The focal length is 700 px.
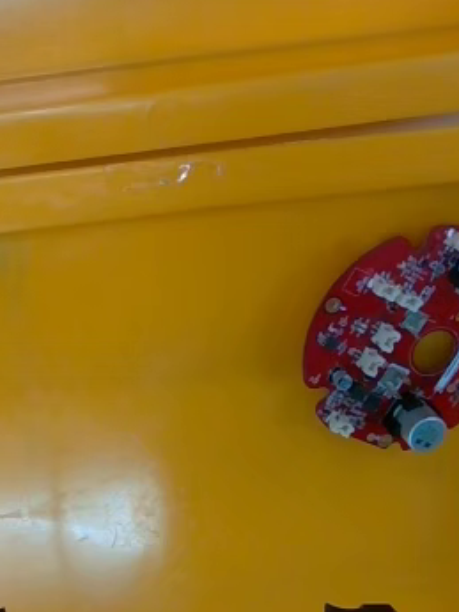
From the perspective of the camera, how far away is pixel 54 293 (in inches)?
10.09

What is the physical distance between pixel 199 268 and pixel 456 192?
9.8cm

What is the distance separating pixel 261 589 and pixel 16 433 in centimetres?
13.3

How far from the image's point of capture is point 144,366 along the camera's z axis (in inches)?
10.69

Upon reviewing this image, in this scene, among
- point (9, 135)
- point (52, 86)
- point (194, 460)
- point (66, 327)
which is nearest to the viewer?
point (9, 135)

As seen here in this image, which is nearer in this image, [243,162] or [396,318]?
[243,162]

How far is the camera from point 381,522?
312 millimetres

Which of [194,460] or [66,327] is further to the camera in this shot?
[194,460]

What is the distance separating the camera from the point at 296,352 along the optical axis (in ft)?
0.909

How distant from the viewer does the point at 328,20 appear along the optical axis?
23.5 cm

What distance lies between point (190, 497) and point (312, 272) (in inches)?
4.31

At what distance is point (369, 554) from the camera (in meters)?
0.317

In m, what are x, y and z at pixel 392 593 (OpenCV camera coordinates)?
(0.074, 0.132, 0.327)

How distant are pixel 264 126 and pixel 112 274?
98mm

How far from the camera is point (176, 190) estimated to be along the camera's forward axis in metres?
0.185

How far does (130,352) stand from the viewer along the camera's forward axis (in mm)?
269

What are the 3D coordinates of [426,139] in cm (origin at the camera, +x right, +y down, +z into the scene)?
(5.2, -4.4, 18.8)
